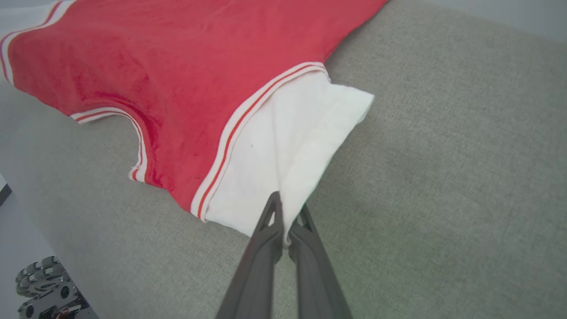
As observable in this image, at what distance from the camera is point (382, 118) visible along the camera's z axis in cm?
18.9

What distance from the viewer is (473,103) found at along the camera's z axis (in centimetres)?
18.3

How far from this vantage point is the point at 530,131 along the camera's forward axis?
16.8 cm

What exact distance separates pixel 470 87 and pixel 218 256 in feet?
0.857

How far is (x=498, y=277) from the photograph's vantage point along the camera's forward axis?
5.48 inches

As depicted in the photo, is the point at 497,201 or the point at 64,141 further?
the point at 64,141

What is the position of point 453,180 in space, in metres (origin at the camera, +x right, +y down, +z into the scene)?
(0.128, 0.016, 0.163)

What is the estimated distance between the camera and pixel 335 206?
0.171 m

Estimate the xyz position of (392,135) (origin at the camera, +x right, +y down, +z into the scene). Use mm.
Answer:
(91, -19, 182)

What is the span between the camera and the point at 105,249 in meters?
0.211

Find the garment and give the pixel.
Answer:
(176,61)

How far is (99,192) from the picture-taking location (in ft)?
0.758

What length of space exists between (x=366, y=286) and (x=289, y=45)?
0.217 metres

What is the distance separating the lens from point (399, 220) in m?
0.160

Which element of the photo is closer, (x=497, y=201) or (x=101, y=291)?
(x=497, y=201)

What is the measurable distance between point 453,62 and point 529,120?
0.079 meters

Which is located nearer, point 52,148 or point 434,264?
point 434,264

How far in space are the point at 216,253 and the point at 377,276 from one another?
0.125 m
